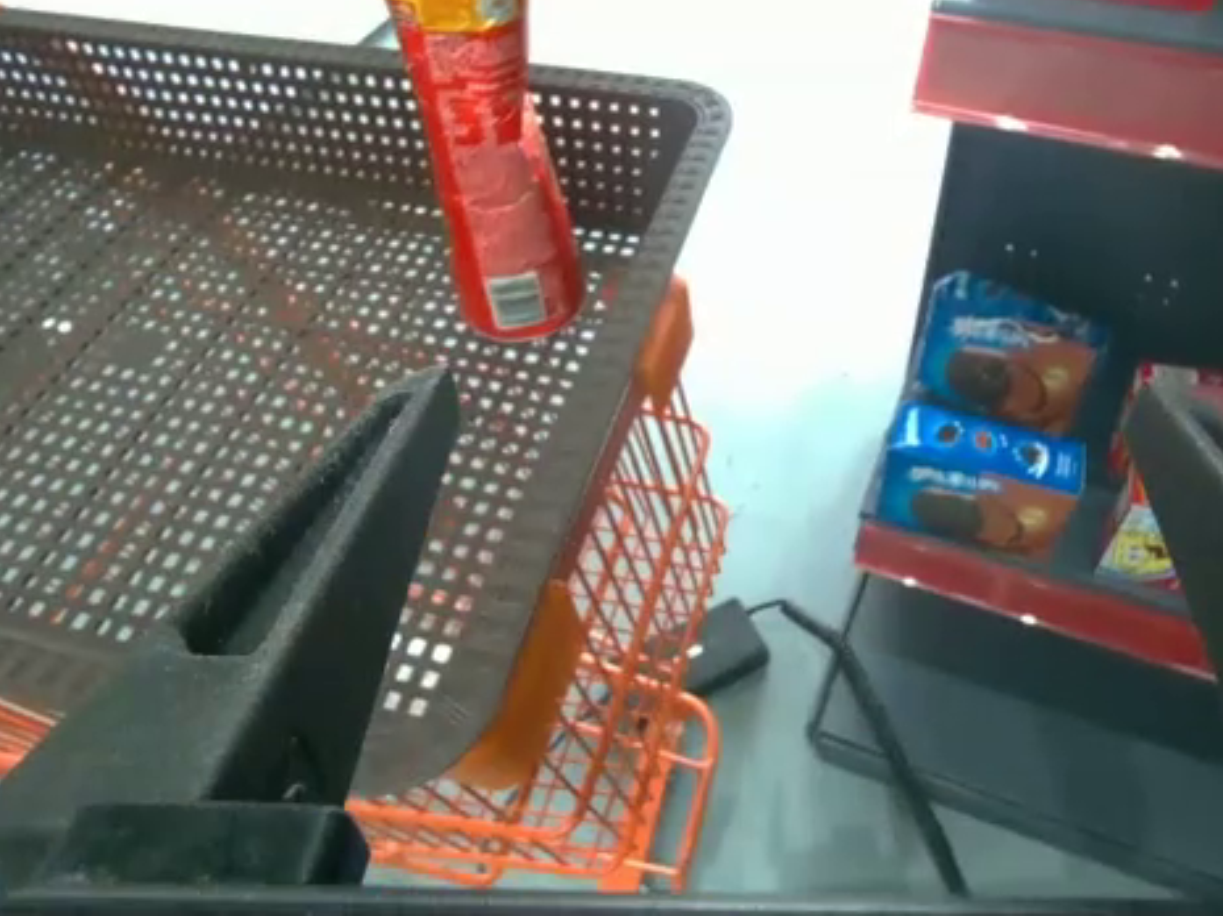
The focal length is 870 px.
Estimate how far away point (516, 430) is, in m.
0.404
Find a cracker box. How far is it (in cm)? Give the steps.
Pixel: (982, 480)
Opposite edges: (887, 459), (1073, 506)
Span in pixels = √((1073 − 887)² + (506 − 459)²) = 192 px
Actual span ≈ 14.1 cm
Depth = focal length × actual span ÷ span in pixels = 870 × 14.1 ÷ 192 = 63.9 cm
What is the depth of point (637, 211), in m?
0.479
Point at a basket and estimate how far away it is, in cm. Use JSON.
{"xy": [164, 246], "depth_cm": 48.6}
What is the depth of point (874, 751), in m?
1.085
